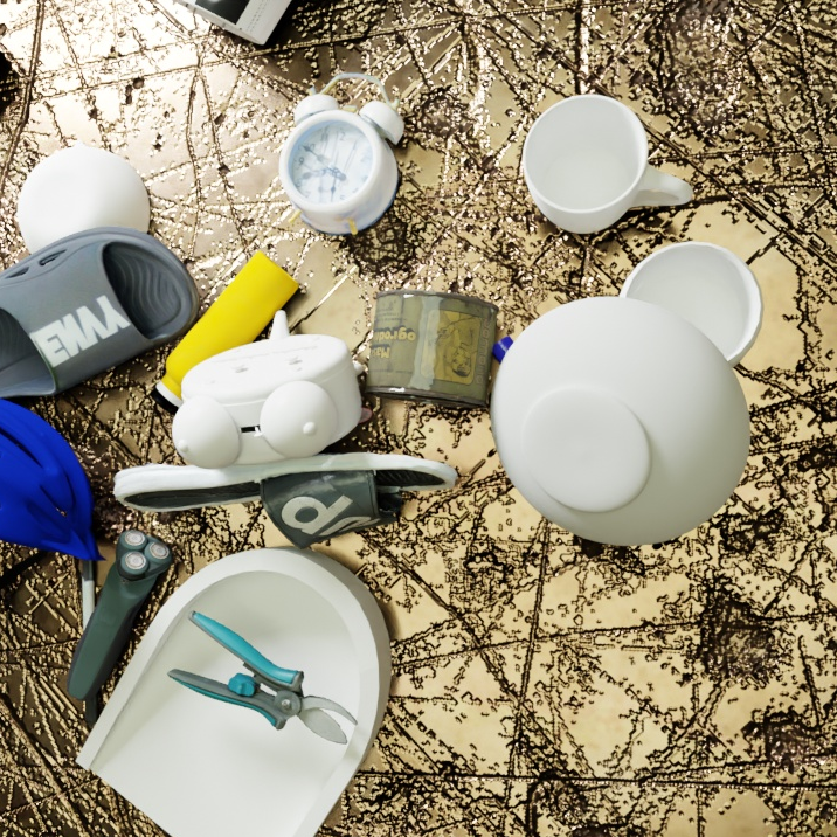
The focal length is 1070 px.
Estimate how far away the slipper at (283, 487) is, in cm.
79.4
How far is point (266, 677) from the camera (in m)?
0.785
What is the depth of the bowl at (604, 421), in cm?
71.6
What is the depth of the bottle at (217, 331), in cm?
84.9
